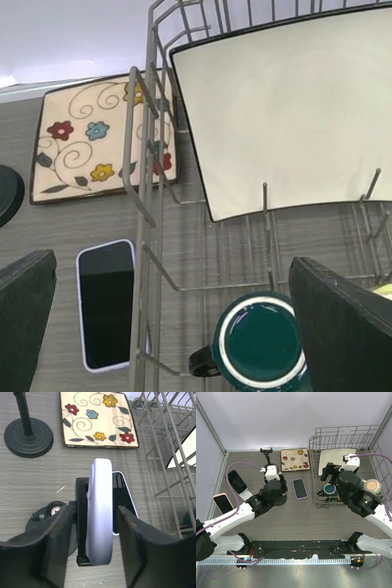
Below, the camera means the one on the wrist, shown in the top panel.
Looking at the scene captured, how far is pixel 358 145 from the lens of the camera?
1.316 feet

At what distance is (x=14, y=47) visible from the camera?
67.6 cm

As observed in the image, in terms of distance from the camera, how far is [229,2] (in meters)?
0.54

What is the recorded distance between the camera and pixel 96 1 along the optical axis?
23.98 inches

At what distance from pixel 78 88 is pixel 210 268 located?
36.7cm

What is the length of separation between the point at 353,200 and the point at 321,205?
5.5 centimetres

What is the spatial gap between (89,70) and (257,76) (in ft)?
1.49

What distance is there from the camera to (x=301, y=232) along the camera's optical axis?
0.50 metres

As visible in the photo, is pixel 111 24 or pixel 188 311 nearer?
pixel 188 311

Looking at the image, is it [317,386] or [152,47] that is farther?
[152,47]

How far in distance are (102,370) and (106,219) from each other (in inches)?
7.55

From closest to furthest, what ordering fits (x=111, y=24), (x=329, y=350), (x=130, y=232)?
(x=329, y=350), (x=130, y=232), (x=111, y=24)

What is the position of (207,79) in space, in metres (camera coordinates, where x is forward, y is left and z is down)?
(0.343, -0.009, -0.092)

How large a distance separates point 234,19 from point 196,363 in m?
0.42

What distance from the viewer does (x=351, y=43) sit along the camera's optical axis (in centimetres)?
32.3

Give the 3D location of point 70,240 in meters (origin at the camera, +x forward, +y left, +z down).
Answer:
(0.546, 0.165, 0.059)

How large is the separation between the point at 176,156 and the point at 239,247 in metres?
0.15

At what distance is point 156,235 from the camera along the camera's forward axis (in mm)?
527

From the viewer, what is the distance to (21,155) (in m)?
0.64

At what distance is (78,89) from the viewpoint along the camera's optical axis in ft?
2.19

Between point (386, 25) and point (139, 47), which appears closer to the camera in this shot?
point (386, 25)

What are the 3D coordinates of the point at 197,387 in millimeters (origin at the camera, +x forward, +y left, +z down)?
(430, -2, 198)

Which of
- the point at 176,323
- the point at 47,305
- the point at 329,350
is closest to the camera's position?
the point at 329,350
